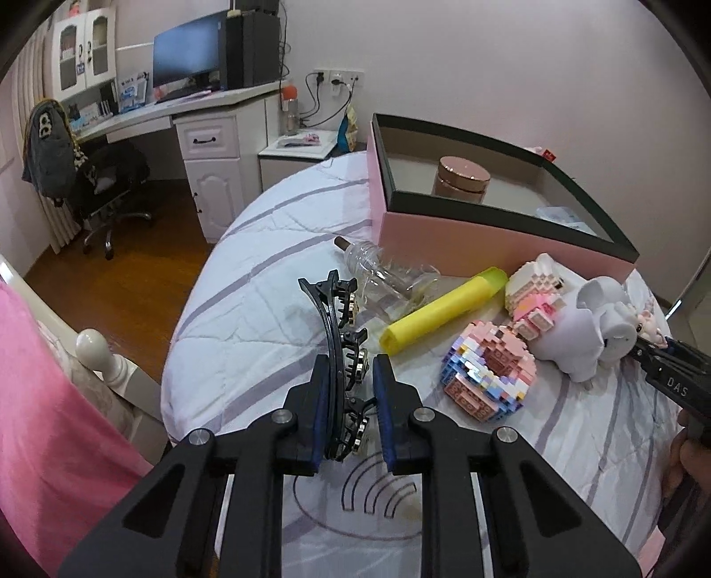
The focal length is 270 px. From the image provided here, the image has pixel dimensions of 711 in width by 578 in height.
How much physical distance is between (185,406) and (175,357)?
0.110 feet

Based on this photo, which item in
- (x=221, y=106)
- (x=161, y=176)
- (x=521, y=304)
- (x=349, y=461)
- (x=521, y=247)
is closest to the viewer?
(x=349, y=461)

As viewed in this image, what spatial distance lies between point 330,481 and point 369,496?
1.7 centimetres

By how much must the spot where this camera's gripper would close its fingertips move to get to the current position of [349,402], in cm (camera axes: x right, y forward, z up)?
(0.0, -2.5, -1.0)

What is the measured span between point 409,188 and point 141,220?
73.18 inches

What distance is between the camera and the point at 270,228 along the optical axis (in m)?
0.204

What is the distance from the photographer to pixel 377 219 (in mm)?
187

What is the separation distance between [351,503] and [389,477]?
0.064 ft

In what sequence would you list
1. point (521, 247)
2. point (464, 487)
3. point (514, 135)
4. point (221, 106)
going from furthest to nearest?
point (514, 135), point (221, 106), point (521, 247), point (464, 487)

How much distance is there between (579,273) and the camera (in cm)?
17.8

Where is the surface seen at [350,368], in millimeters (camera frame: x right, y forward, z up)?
(1, 119, -34)

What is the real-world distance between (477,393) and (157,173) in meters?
2.349

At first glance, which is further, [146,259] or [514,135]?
[146,259]

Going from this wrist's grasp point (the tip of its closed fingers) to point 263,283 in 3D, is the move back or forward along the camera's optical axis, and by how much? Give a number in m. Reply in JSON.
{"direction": "forward", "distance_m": 0.033}

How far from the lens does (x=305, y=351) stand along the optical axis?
0.136m

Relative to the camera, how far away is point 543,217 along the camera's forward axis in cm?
20.4

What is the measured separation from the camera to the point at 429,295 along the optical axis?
0.526ft

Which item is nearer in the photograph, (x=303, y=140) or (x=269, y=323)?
(x=269, y=323)

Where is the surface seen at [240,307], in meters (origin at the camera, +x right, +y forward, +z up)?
(-0.063, 0.151, -0.009)

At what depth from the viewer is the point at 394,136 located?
0.318 meters

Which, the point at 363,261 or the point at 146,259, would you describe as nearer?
the point at 363,261

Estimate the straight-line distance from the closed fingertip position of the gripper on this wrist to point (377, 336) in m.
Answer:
0.025

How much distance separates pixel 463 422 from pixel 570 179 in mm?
364

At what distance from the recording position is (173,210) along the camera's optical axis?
1458 millimetres

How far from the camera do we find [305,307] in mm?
155

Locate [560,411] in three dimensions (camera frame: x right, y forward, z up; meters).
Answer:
(0.128, 0.117, -0.072)

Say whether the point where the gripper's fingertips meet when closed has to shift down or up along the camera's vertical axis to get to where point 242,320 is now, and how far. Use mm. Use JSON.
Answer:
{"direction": "up", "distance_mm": 19}
